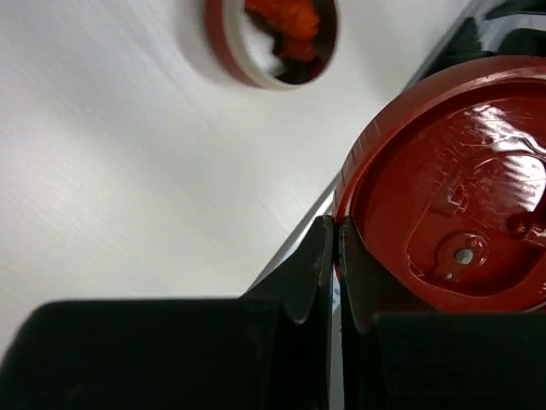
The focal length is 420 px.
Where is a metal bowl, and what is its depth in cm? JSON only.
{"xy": [242, 42], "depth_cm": 32.3}
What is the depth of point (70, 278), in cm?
30.5
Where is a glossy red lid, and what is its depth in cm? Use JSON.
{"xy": [492, 190], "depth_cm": 14.5}
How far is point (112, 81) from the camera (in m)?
0.302
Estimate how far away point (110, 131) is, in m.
0.307
